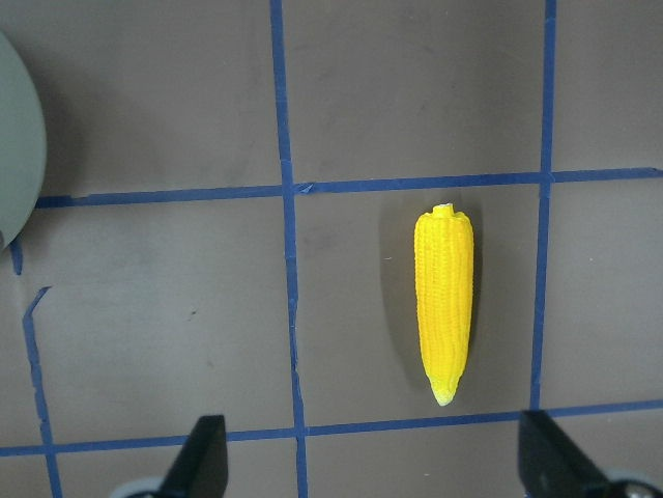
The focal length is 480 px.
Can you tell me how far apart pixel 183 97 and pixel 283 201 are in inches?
4.81

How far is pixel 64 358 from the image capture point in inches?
17.69

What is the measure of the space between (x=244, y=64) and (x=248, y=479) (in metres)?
0.40

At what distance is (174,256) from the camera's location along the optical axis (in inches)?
17.20

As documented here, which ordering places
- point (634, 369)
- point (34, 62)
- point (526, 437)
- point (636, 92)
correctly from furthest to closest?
1. point (634, 369)
2. point (636, 92)
3. point (34, 62)
4. point (526, 437)

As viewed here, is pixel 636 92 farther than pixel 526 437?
Yes

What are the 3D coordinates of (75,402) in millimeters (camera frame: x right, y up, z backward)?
(-246, -144, -458)

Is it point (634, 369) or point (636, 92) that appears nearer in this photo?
point (636, 92)

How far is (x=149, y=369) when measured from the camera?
1.497ft

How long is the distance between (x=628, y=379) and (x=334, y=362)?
30.1 centimetres

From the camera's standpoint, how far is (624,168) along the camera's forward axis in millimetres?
445

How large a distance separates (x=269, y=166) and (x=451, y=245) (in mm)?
171

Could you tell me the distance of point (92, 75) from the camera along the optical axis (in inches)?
15.85

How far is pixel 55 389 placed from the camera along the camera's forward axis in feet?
1.49

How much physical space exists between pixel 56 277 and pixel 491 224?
401mm

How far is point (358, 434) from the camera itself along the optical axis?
48.2 centimetres

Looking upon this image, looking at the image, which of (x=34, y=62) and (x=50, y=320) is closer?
(x=34, y=62)

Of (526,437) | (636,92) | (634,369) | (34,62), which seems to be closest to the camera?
(526,437)

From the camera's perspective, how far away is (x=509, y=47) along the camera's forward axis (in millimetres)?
418

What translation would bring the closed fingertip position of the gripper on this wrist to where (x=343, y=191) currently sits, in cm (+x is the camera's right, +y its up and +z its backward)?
(-0.3, 11.1, -27.4)

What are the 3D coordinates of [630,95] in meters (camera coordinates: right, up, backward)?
(0.268, 0.139, -0.432)

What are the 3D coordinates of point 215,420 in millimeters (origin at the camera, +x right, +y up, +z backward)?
(-34, -50, -141)

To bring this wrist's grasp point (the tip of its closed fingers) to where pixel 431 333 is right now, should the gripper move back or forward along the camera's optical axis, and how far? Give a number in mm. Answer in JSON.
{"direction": "forward", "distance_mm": 265}

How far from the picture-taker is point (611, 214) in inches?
17.82

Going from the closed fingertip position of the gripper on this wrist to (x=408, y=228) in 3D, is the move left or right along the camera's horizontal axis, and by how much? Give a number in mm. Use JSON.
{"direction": "right", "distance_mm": 58}

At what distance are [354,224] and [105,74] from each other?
0.25 metres

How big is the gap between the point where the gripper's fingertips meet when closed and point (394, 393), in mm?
330
